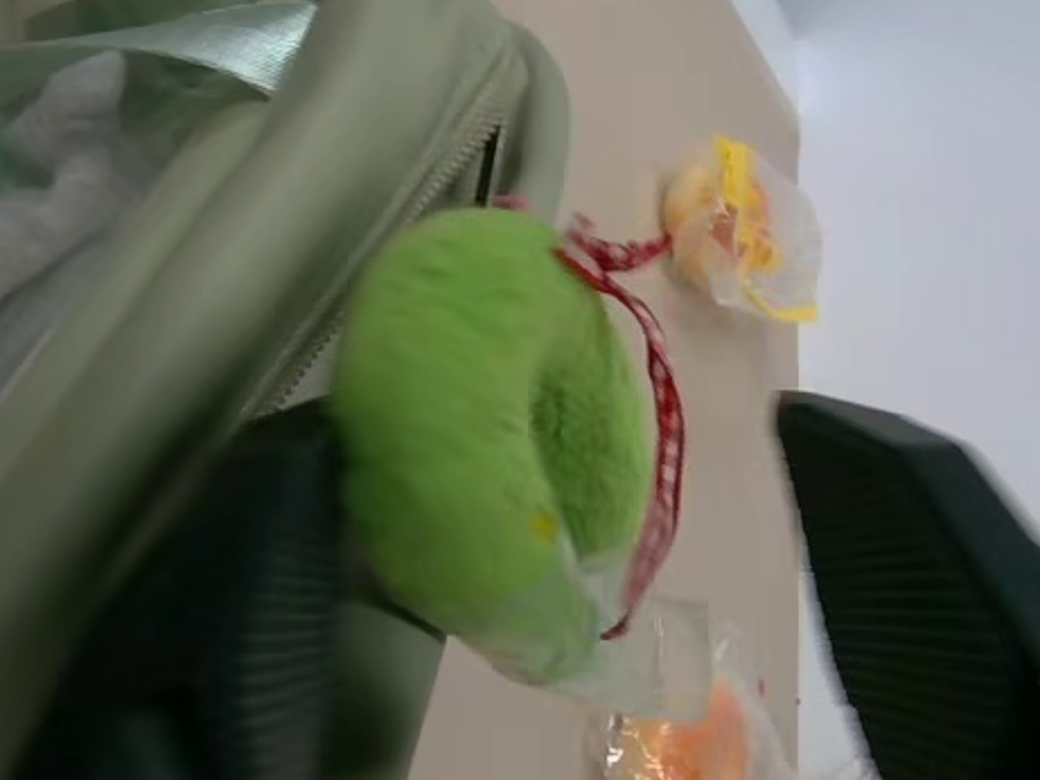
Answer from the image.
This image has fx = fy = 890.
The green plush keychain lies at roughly 3 in from the camera.
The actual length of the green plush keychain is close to 2 in.
